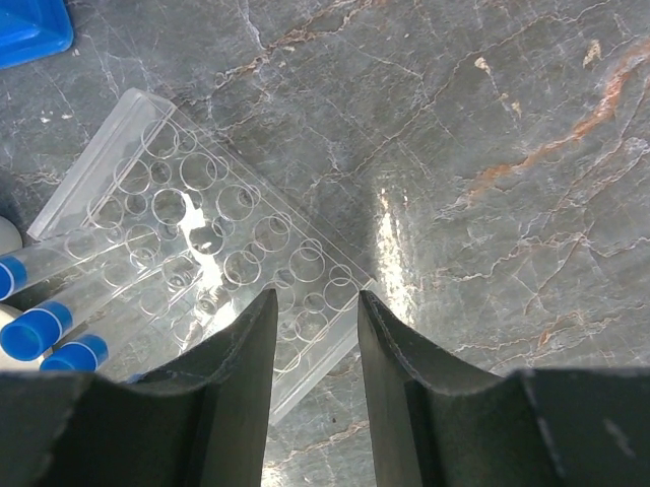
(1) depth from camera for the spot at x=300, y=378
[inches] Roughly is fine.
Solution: Somewhere near 8 inches.
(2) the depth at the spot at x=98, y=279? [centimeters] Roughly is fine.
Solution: It's roughly 18 centimeters from the lens.
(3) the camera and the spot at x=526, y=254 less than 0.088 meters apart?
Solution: nope
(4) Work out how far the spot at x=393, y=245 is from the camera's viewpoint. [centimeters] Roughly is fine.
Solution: Approximately 19 centimeters.
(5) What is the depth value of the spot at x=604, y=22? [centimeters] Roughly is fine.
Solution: It's roughly 17 centimeters from the lens.
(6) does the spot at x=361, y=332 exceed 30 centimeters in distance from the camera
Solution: nope
